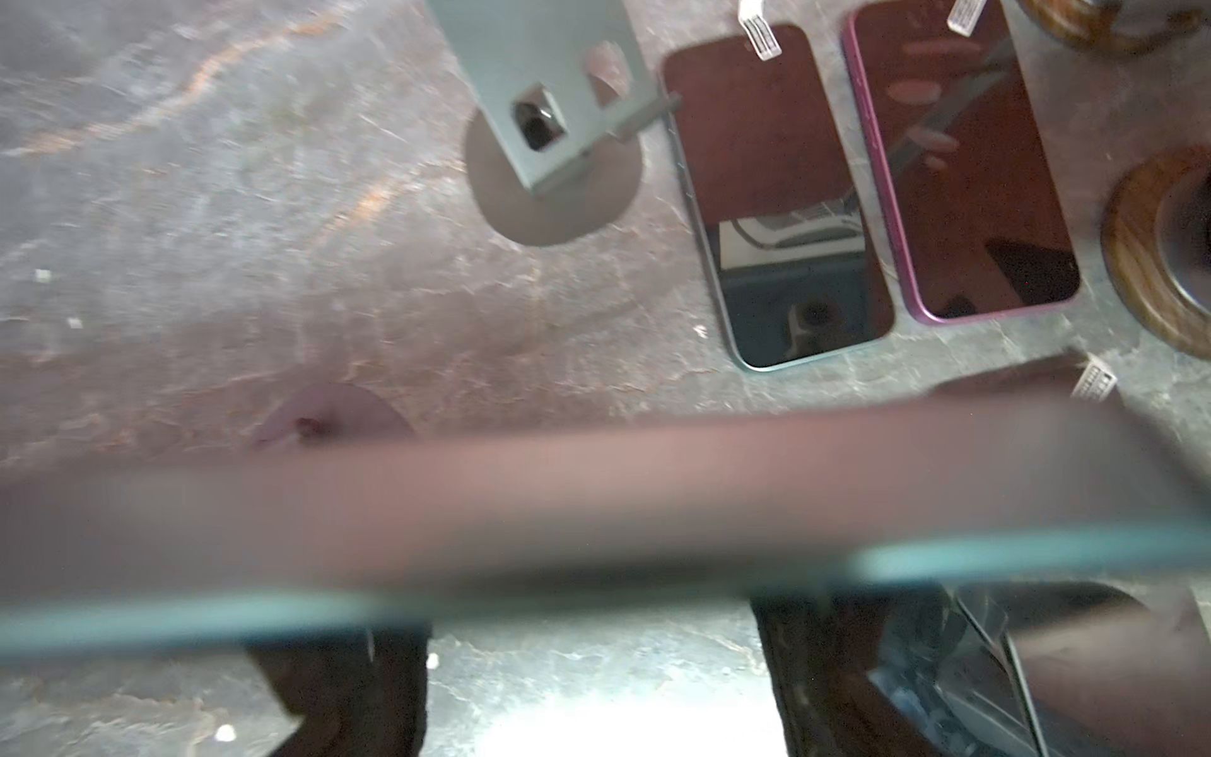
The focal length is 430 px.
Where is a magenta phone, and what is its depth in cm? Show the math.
Position in the image: (977, 229)
Endpoints: (875, 176), (1039, 136)
Apparent size = √((1039 − 875)² + (176 − 136)²) = 169 px
Real size ≈ 7.3 cm
Distance = focal length × real size / apparent size = 430 × 7.3 / 169 = 18.6 cm
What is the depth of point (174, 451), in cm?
18.4
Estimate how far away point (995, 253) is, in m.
0.18
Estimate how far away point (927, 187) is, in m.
0.19
